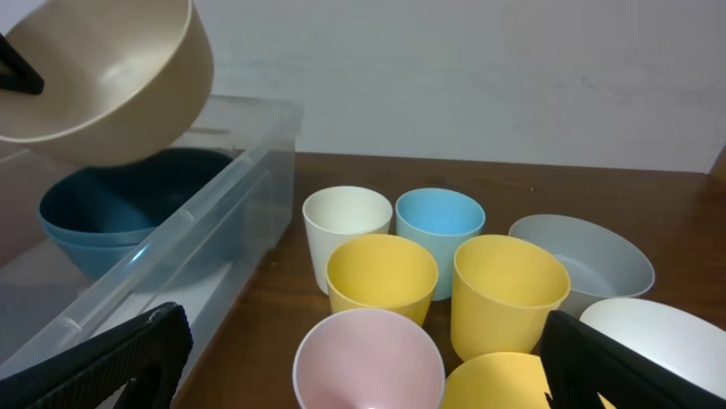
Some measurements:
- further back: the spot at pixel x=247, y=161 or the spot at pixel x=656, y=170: the spot at pixel x=656, y=170
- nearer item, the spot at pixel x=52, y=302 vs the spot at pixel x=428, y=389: the spot at pixel x=428, y=389
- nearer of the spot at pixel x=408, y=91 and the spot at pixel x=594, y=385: the spot at pixel x=594, y=385
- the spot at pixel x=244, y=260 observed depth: 0.319 meters
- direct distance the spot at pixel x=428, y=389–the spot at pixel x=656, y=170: 0.617 meters
